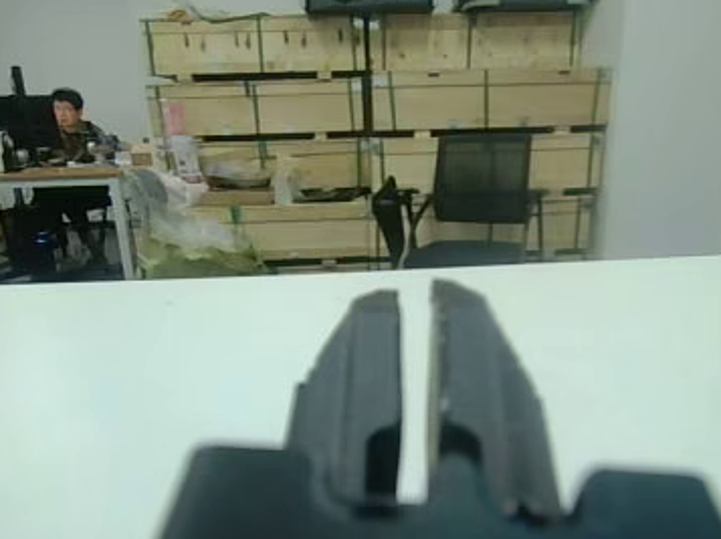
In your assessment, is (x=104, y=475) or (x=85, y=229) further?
(x=85, y=229)

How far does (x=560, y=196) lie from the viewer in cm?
240.7

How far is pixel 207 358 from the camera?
17.93 inches

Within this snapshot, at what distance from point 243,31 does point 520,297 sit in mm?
2373

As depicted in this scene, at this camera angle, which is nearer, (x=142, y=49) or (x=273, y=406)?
(x=273, y=406)

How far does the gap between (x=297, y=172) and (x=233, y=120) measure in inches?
13.23

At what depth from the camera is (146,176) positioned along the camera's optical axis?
249.0cm

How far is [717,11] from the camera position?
83.05 inches

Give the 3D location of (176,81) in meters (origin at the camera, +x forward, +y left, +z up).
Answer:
(2.667, 0.755, 0.767)

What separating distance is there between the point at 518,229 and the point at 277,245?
966 millimetres

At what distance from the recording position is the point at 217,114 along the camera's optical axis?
2.67 meters

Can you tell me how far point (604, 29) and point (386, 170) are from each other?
3.247ft

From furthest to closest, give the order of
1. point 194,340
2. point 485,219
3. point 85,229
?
1. point 85,229
2. point 485,219
3. point 194,340

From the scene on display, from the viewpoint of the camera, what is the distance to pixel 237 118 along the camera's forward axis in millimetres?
2660

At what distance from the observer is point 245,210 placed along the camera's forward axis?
8.169 feet

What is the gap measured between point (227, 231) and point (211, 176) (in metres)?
0.34

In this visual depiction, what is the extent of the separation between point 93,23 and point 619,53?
3.00 meters

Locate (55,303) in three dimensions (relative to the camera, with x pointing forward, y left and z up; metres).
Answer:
(0.653, 0.318, -0.038)

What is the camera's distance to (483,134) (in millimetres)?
2275

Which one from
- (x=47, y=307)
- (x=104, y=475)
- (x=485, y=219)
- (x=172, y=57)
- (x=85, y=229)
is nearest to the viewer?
(x=104, y=475)

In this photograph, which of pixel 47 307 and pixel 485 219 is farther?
pixel 485 219

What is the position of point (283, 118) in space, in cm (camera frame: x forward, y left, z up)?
(263.5, 31.5, 62.5)

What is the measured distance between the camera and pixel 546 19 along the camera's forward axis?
2616mm
